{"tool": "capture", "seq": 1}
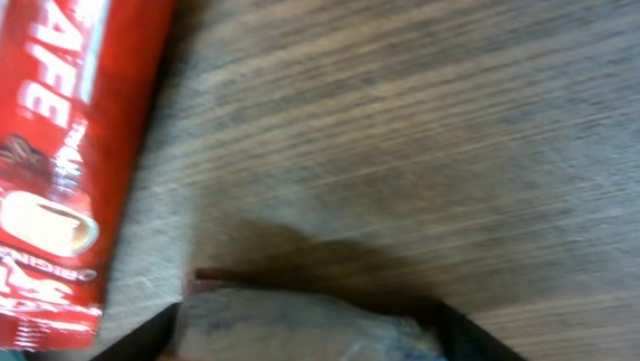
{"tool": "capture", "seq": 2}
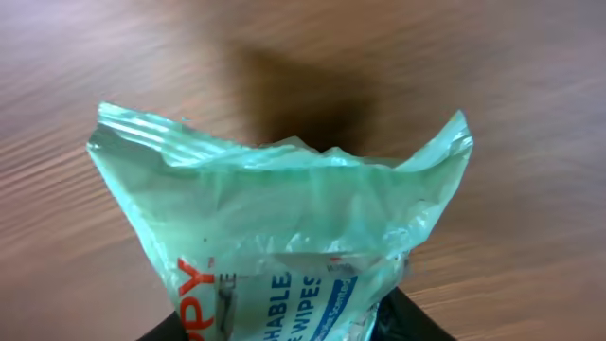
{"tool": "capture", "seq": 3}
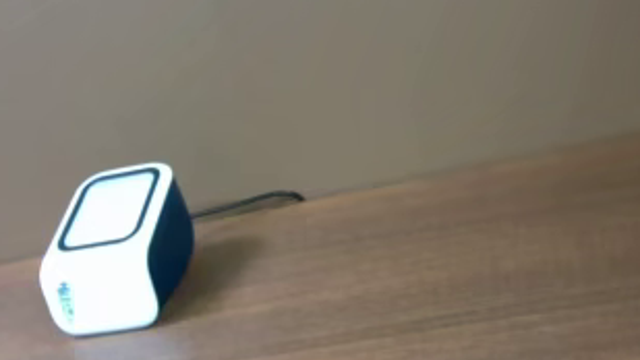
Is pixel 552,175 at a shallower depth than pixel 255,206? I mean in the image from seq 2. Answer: Nope.
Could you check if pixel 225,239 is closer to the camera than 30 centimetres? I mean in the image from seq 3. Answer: Nope.
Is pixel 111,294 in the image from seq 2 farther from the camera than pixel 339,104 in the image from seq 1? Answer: Yep.
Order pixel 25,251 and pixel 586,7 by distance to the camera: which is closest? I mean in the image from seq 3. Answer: pixel 586,7
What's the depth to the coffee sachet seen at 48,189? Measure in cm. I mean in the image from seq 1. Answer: 7.0
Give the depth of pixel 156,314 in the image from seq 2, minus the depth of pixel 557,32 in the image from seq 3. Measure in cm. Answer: -40.2
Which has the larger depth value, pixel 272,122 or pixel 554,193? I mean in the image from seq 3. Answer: pixel 272,122
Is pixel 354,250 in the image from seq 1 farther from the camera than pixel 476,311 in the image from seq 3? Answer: Nope.
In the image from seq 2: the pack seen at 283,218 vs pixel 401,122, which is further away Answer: pixel 401,122
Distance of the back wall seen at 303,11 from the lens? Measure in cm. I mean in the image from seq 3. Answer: 58.3
